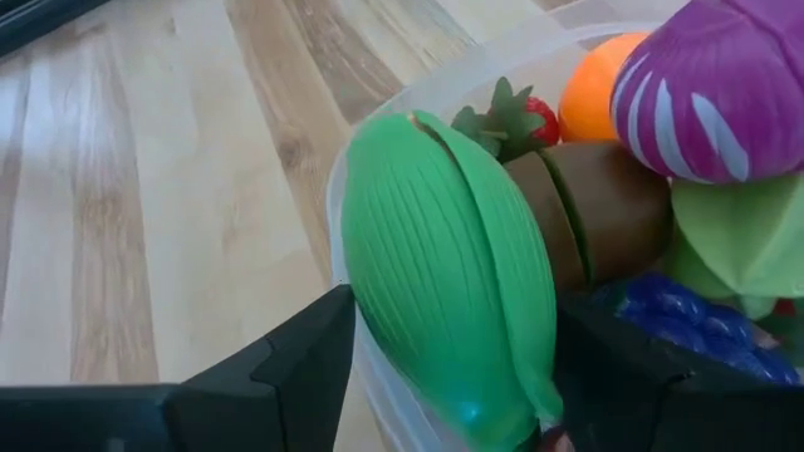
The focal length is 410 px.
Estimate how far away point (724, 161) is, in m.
0.096
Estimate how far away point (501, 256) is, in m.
0.082
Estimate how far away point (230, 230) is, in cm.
21.5
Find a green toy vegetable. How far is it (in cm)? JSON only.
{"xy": [447, 264], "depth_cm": 8.5}
